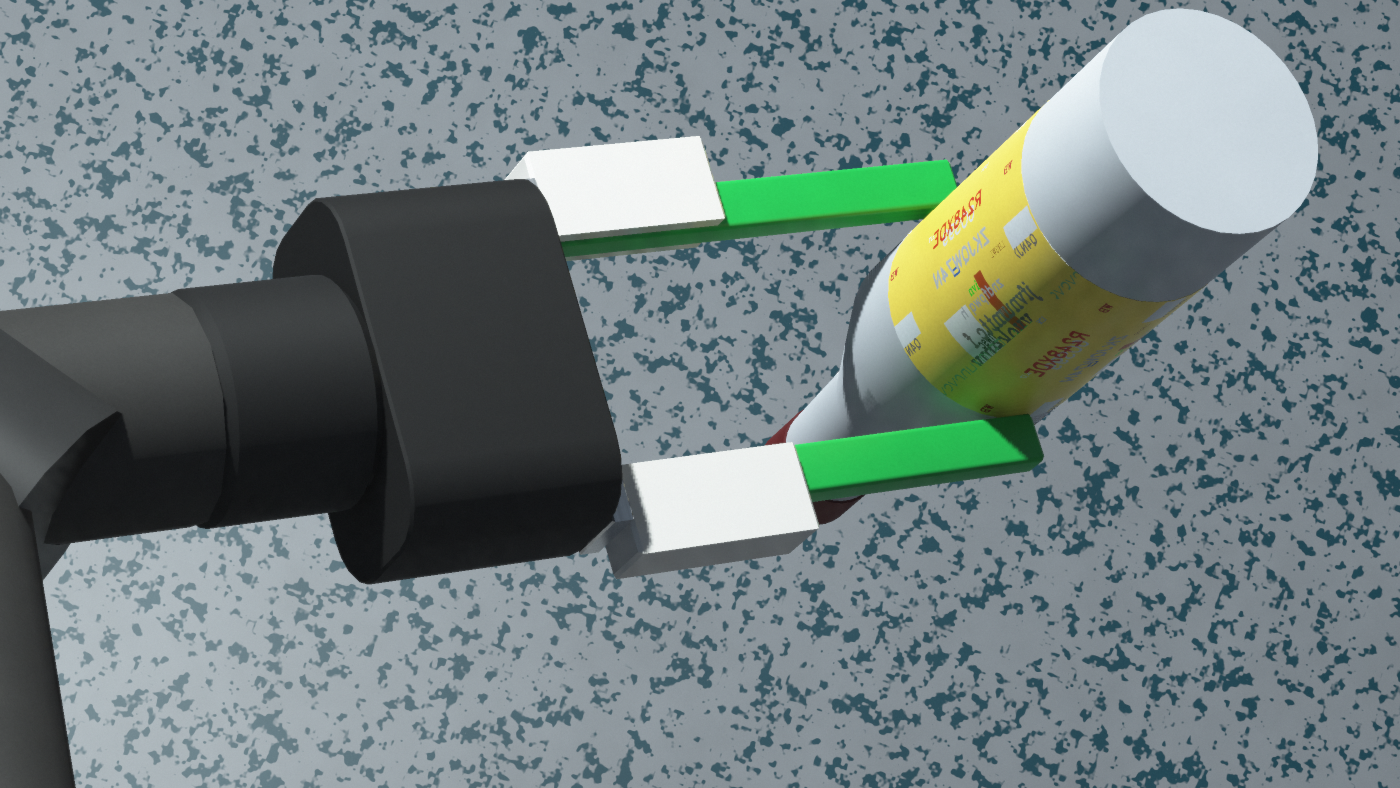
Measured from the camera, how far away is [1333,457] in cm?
246.1

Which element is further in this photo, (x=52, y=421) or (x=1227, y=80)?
(x=1227, y=80)

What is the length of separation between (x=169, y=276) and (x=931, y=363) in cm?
140.8

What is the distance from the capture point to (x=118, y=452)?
0.953 m

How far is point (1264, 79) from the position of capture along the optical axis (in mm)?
1011

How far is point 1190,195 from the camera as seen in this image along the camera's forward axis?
3.240ft

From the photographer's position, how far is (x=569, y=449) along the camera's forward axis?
997 millimetres

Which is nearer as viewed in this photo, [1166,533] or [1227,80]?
[1227,80]

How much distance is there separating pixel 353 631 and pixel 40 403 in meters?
1.455

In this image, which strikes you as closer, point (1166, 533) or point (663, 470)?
point (663, 470)

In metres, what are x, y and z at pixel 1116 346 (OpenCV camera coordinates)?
(0.105, -0.012, 1.048)

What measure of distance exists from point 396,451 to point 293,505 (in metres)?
0.028

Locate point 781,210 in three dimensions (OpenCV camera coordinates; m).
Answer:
(0.021, -0.047, 1.075)

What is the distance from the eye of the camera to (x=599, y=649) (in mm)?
2388

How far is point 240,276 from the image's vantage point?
2.434 metres

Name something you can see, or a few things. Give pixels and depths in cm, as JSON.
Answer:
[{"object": "bottle", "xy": [1074, 235], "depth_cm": 100.8}]

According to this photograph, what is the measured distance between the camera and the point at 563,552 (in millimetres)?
1025

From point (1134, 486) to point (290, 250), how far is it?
1.467 m
